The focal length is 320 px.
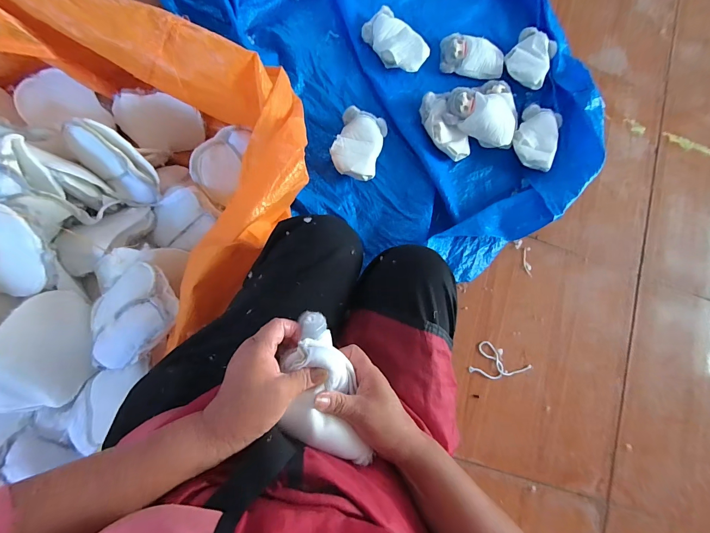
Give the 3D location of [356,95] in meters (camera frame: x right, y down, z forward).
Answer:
(0.005, -0.458, 0.871)

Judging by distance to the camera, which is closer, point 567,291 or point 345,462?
point 345,462

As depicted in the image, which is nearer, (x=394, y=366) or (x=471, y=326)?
(x=394, y=366)

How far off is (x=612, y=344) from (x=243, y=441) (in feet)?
3.188

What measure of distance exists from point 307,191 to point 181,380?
0.555 m

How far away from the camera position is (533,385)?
0.827 metres

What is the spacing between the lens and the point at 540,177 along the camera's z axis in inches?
34.07

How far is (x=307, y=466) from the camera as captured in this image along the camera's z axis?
296 millimetres

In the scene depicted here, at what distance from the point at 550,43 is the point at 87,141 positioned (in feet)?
3.753

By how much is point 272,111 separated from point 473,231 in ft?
1.638

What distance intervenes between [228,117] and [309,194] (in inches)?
9.62

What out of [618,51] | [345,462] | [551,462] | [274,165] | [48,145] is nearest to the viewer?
[345,462]

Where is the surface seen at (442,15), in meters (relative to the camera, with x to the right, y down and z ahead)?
(0.251, -0.722, 0.931)

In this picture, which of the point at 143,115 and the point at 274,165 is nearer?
the point at 274,165

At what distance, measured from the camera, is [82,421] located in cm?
48.1

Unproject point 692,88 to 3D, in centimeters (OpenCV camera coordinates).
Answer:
(103.0, -54.1, 98.6)

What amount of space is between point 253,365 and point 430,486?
22.1 cm

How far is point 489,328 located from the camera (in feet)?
2.738

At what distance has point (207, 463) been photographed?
27.2cm

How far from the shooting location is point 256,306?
401 mm

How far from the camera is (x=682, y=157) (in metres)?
0.944

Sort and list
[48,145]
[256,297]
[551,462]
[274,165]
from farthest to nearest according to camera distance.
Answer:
[551,462] → [48,145] → [274,165] → [256,297]

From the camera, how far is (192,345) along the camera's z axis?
0.404 m
